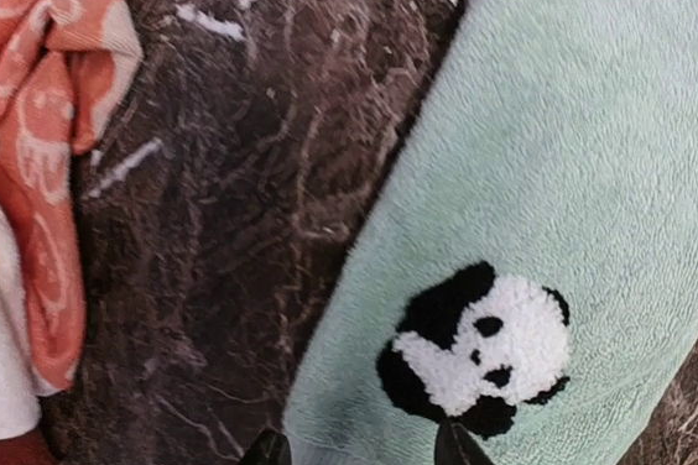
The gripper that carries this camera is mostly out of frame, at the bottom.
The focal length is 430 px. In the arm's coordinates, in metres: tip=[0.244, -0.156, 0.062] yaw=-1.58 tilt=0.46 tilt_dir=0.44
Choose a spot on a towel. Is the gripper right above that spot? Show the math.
Towel: pixel (579, 161)
Going straight down, the gripper lands at: (390, 380)
Error right in the picture ≈ 0.062 m
Error up in the picture ≈ 0.072 m
Picture right, in the arm's axes = (cos(yaw), sin(yaw)) = (cos(-1.58), sin(-1.58)) = (-0.009, -1.000)
Picture up, in the arm's axes = (-sin(yaw), cos(yaw)) = (1.000, -0.009)
Move = error right · picture right + error up · picture up = 0.062 · (-0.009, -1.000) + 0.072 · (1.000, -0.009) = (0.071, -0.063) m
Goal = tip + move = (0.244, -0.156) + (0.071, -0.063) = (0.315, -0.219) m
Distance to move = √(0.071² + (-0.063)²) = 0.095 m
Lined up (within 0.02 m)? 0.095 ≥ 0.02, so no
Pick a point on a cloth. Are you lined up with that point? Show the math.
Cloth: pixel (55, 50)
Going straight down, the gripper lands at: (390, 380)
Error right in the picture ≈ -0.140 m
Error up in the picture ≈ 0.132 m
Picture right, in the arm's axes = (cos(yaw), sin(yaw)) = (cos(-1.58), sin(-1.58)) = (-0.009, -1.000)
Picture up, in the arm's axes = (-sin(yaw), cos(yaw)) = (1.000, -0.009)
Move = error right · picture right + error up · picture up = -0.140 · (-0.009, -1.000) + 0.132 · (1.000, -0.009) = (0.133, 0.139) m
Goal = tip + move = (0.244, -0.156) + (0.133, 0.139) = (0.377, -0.017) m
Distance to move = √(0.133² + 0.139²) = 0.192 m
Lined up (within 0.02 m)? 0.192 ≥ 0.02, so no
